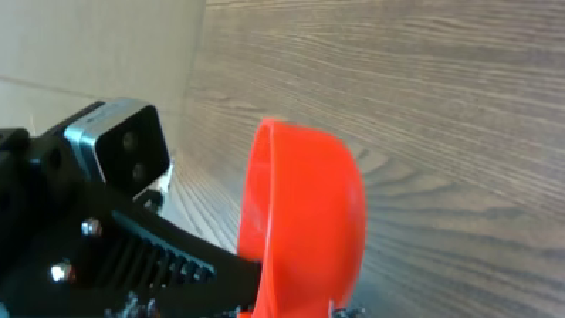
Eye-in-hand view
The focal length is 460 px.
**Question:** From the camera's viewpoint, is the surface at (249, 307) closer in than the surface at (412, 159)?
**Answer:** yes

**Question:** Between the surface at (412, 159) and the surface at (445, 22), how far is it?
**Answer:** 10.2 cm

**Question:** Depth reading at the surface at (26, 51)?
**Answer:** 65.9 cm

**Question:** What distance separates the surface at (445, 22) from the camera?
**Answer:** 34.3 cm

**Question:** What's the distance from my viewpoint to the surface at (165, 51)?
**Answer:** 77.3 cm

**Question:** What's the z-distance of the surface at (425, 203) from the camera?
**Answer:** 33.8 cm

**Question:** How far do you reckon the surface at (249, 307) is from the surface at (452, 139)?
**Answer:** 22.9 cm

